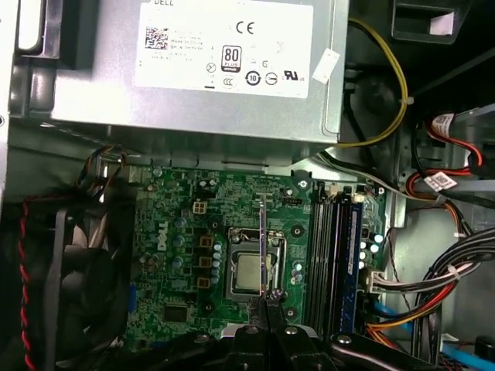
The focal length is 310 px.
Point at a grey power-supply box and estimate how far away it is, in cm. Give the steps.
Pixel: (209, 77)
Opposite edges: (33, 82), (343, 82)
Span in pixels = 343 - 33 = 310 px
Actual span ≈ 13.8 cm
Depth = focal length * actual span / span in pixels = 310 * 13.8 / 310 = 13.8 cm
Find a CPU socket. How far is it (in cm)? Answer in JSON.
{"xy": [251, 270], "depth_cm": 27.3}
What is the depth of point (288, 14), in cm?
13.7
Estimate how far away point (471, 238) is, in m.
0.230
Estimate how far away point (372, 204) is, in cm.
28.2
